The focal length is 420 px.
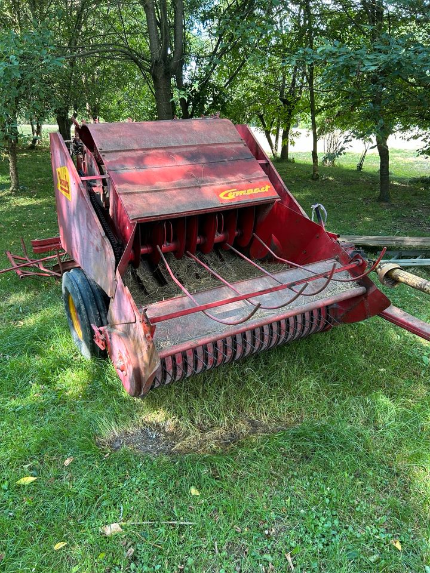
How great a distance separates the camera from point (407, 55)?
4.16 m

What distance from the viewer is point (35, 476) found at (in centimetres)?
255

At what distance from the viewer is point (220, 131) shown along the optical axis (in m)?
3.77

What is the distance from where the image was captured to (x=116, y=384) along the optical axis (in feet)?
10.4

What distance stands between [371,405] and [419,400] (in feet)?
1.24

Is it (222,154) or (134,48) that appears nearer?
(222,154)

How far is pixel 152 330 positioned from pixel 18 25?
28.0 feet

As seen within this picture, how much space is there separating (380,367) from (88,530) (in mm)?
2452

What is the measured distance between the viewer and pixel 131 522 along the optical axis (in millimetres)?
2285

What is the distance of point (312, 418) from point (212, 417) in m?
0.72

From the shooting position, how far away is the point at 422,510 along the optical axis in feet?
7.70

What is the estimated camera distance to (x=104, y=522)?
2.29 metres

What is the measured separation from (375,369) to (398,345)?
44 centimetres

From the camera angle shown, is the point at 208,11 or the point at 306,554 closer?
the point at 306,554

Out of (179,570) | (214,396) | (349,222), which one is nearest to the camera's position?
(179,570)

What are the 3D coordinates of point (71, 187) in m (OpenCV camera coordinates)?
(-1.10, -0.76, 3.21)

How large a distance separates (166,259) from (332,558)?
8.16 feet

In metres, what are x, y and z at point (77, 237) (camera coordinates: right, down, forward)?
(-1.10, -0.40, 3.33)

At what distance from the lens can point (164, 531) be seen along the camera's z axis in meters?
2.24

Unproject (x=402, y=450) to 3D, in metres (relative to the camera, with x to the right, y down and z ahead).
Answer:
(1.23, 1.07, 2.72)

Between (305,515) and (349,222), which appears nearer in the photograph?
(305,515)

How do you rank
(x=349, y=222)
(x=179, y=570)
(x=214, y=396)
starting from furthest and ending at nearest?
1. (x=349, y=222)
2. (x=214, y=396)
3. (x=179, y=570)

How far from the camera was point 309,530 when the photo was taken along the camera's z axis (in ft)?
7.38
